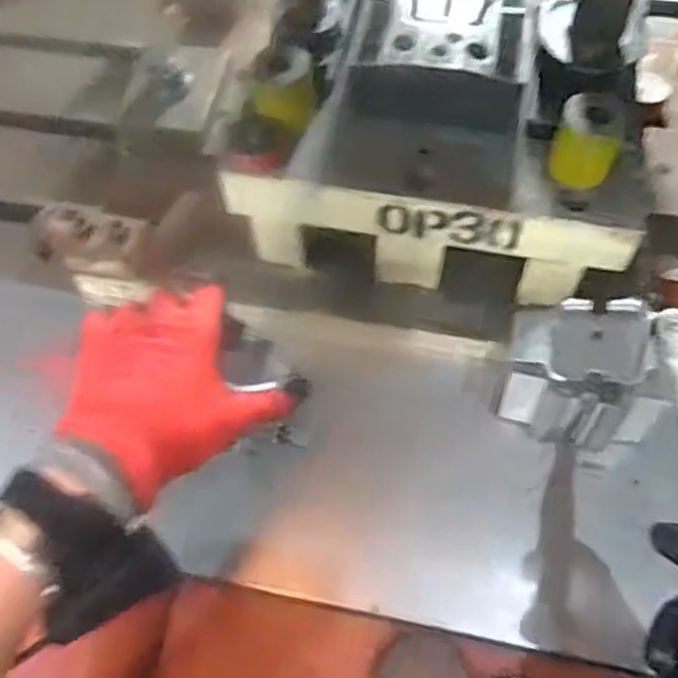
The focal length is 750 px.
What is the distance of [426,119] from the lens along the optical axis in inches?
19.66

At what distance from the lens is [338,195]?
52.2 centimetres

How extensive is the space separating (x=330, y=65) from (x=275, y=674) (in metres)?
0.433

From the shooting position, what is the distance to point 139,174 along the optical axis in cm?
64.2

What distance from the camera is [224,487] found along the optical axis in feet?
1.845

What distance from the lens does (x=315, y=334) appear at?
596 mm

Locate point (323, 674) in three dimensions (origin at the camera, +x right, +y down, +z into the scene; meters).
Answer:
(-0.011, 0.222, 0.512)

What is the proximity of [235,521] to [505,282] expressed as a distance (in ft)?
0.893

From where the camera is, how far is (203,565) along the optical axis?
540 mm

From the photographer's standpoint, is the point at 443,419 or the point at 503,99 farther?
the point at 443,419

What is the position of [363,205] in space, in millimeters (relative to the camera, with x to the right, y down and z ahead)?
(17, -94, 524)

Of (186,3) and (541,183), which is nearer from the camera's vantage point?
(541,183)

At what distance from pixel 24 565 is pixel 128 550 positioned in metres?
0.059

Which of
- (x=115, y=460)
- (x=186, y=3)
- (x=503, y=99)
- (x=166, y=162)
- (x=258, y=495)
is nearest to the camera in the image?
(x=115, y=460)

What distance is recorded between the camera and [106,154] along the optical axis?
2.228 ft

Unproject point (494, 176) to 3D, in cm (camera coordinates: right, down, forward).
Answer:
(10.5, -11.0, 50.0)

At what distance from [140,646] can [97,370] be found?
0.696 ft

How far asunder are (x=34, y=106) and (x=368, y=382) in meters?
0.505

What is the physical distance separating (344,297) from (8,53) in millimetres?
488

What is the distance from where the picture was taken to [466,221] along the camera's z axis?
513 mm

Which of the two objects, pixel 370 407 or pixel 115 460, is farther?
pixel 370 407

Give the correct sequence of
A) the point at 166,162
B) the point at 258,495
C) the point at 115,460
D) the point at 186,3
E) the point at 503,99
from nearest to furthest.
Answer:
the point at 115,460, the point at 503,99, the point at 258,495, the point at 166,162, the point at 186,3

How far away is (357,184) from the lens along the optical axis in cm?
51.6
